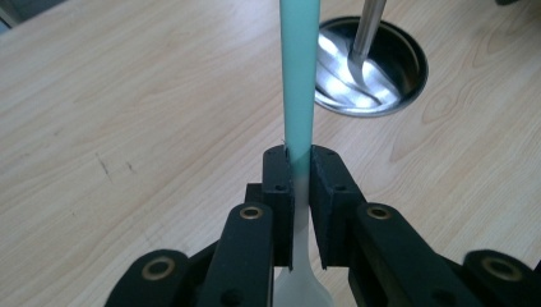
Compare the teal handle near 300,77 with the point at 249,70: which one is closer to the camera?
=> Checking the teal handle near 300,77 against the point at 249,70, the one with less depth is the teal handle near 300,77.
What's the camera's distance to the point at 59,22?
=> The point at 59,22 sits 37.5cm from the camera.
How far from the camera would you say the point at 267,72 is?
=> The depth of the point at 267,72 is 31.0cm.
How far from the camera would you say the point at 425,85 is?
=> The camera depth at the point at 425,85 is 28.9cm.
